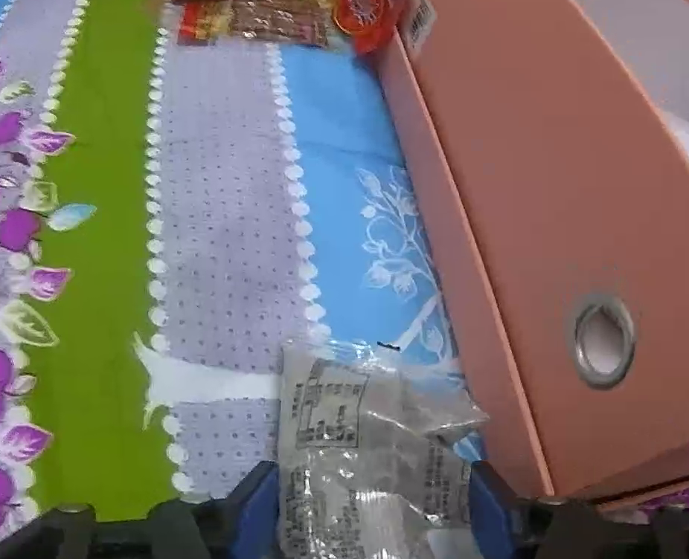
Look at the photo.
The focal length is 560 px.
As far as I can tell, the spot at pixel 99,172 is 20 centimetres from the camera.
Measured in 3D, the distance from the spot at pixel 255,85 to the spot at pixel 449,339 is 15 centimetres.
As far as I can tell, the spot at pixel 449,339 is 21 centimetres from the camera.
Along the camera's viewing axis, the spot at pixel 6,133 is 20 centimetres out.
Weighing the spot at pixel 255,85 against the spot at pixel 145,401 for camera distance, the nearer is the spot at pixel 145,401.
